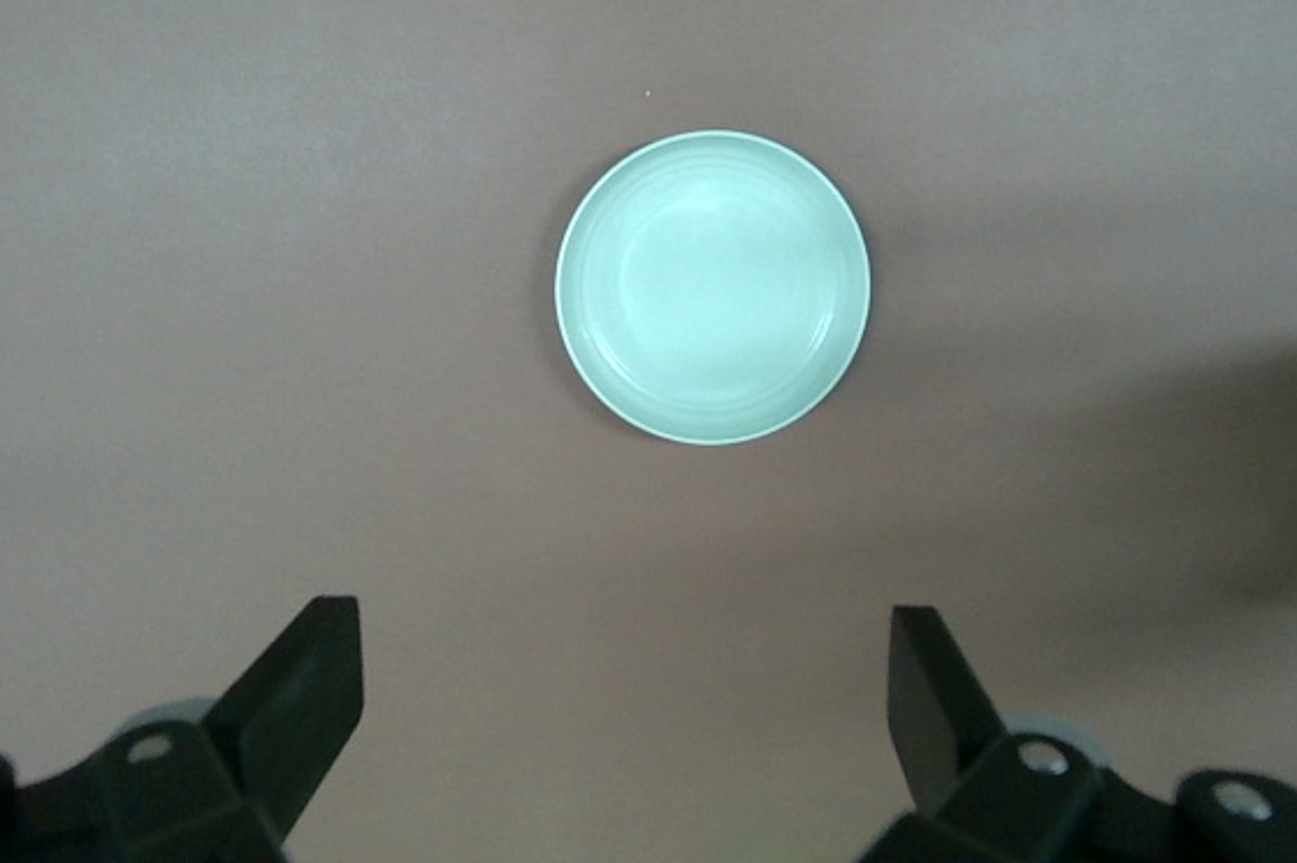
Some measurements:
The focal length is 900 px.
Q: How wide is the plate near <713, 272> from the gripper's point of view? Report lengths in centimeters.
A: 18.6 centimeters.
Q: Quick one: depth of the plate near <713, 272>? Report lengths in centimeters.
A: 54.4 centimeters.
